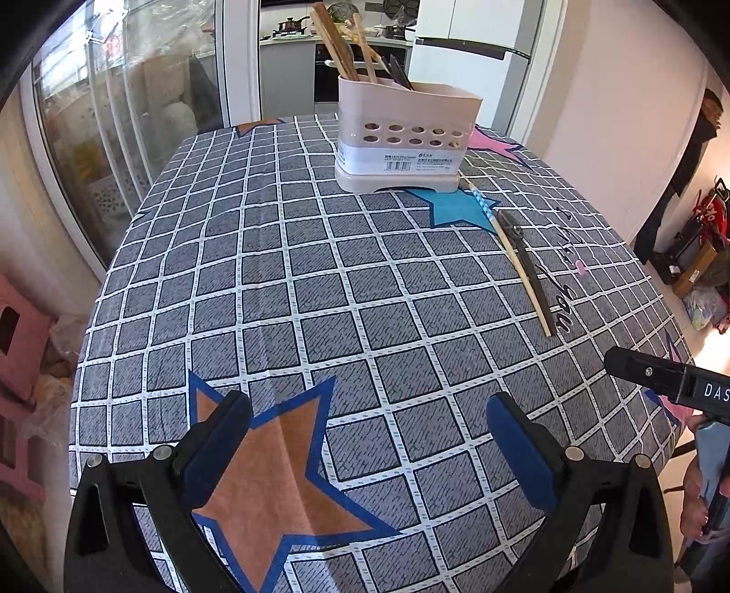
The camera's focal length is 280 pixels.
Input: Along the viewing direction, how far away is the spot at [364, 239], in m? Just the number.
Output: 0.253
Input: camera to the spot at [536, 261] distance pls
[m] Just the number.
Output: 0.263
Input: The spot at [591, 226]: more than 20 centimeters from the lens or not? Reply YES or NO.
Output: YES
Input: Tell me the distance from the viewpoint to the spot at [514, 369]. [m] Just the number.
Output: 0.188
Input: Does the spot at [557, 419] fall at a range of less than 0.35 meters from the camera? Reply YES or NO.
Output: YES
